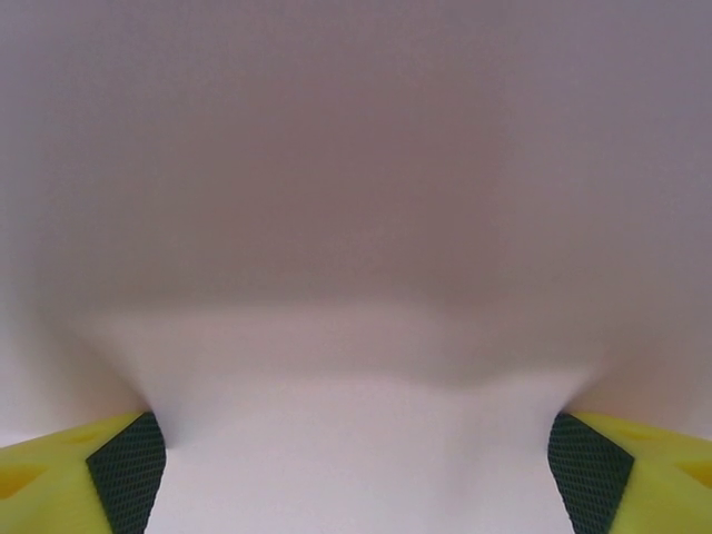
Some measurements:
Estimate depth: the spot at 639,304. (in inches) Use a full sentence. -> The camera sees the spot at 639,304 at a depth of 2.9 inches.
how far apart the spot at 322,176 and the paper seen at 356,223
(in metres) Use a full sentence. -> The estimated distance from the paper seen at 356,223 to the spot at 322,176 is 0.009 metres.
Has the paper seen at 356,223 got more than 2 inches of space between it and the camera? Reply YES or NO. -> YES
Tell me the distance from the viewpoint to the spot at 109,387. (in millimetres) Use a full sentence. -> The estimated depth of the spot at 109,387 from the camera is 85 millimetres.
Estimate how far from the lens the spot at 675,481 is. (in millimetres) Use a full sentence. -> The camera is separated from the spot at 675,481 by 62 millimetres.
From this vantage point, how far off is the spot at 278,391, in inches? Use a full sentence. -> From where the picture was taken, the spot at 278,391 is about 3.3 inches away.
